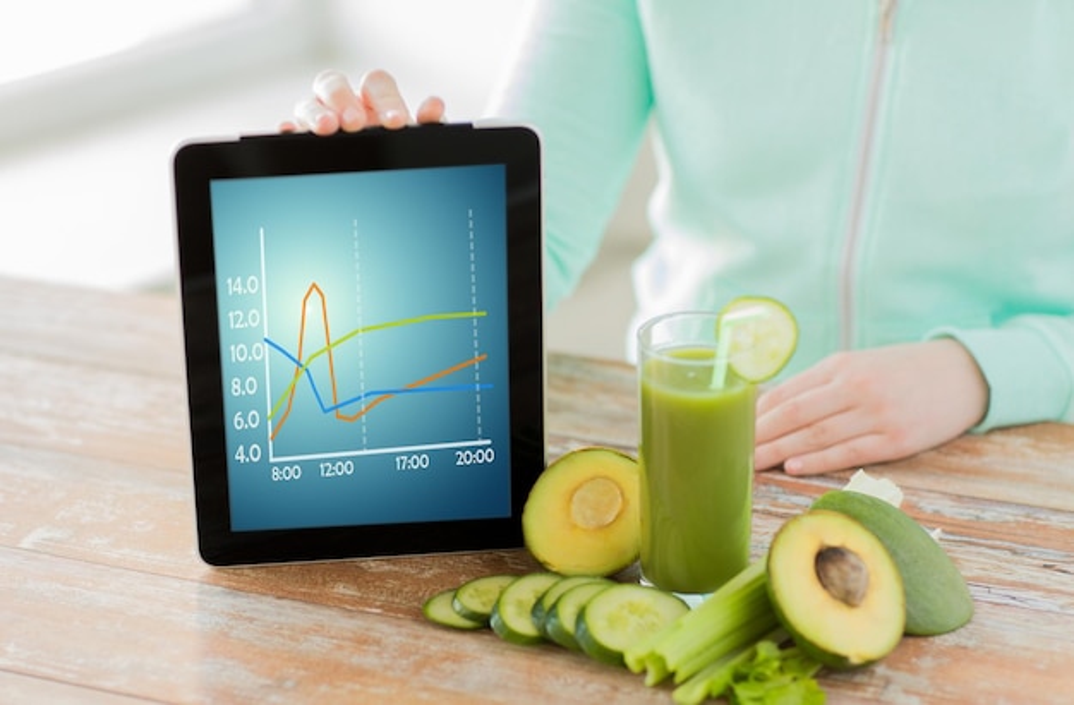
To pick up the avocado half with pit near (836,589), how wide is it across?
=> Maybe 6.5 cm.
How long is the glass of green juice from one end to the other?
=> Looks like 15.0 cm.
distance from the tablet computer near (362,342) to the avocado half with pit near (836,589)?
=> Around 29.7 cm, point to point.
